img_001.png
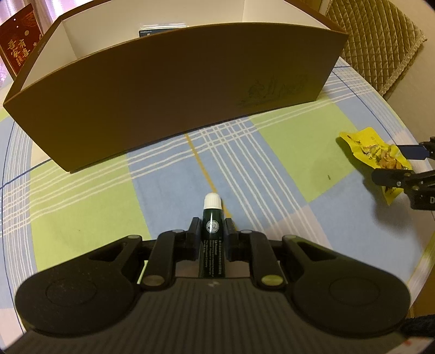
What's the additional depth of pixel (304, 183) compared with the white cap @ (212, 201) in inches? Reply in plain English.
Pixel (304, 183) is 1.2 in farther back.
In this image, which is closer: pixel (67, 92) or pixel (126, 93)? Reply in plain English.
Pixel (67, 92) is closest.
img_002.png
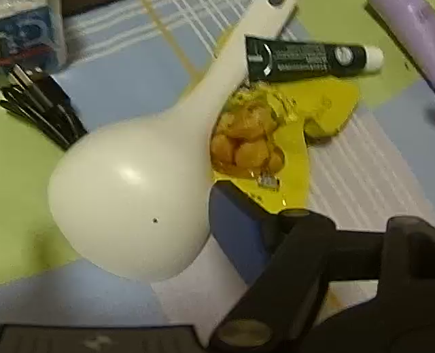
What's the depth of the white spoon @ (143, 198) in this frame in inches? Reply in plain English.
That's 8.0 in.
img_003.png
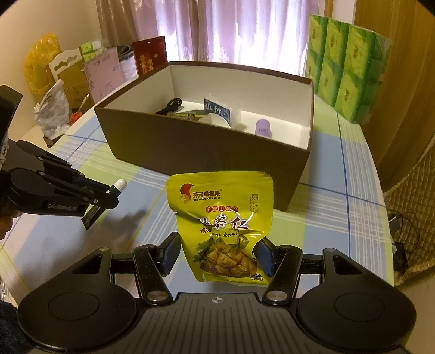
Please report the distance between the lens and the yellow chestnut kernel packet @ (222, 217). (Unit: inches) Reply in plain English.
About 5.5 in.
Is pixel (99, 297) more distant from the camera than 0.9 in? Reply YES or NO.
YES
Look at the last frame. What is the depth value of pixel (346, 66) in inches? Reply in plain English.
I'd say 14.8 in.
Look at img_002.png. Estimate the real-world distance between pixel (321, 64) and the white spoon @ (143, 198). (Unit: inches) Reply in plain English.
Somewhere around 4.9 in.
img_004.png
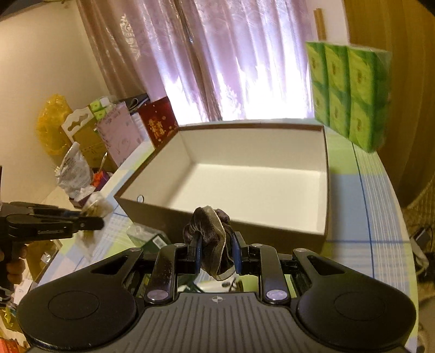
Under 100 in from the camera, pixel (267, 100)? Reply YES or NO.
YES
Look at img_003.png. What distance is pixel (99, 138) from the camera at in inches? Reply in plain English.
Approximately 17.1 in.
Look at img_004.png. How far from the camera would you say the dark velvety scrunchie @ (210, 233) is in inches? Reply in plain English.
About 5.0 in from the camera.
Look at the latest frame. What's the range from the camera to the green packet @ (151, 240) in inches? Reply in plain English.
The depth is 12.7 in.
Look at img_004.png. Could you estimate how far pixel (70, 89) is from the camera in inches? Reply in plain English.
The camera is 54.1 in from pixel (70, 89).
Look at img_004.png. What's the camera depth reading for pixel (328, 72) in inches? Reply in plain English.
About 16.9 in.
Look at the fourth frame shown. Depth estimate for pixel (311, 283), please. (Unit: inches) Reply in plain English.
Pixel (311, 283) sits about 2.4 in away.
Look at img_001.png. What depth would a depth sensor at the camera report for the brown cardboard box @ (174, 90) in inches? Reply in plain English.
6.3 in or so.
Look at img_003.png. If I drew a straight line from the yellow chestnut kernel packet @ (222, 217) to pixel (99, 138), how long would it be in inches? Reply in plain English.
It's about 17.3 in.
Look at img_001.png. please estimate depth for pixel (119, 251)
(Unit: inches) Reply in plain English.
Roughly 3.3 in from the viewpoint.
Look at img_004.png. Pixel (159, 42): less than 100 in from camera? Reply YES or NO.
YES
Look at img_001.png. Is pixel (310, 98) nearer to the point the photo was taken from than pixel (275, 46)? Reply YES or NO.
NO
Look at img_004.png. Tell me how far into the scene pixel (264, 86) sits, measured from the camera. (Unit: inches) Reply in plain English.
It's roughly 53.7 in from the lens.
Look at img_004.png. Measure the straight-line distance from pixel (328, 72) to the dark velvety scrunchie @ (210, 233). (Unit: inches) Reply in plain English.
Looks like 21.8 in.
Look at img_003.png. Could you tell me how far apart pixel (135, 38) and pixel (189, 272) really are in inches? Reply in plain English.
Around 76.4 in, point to point.
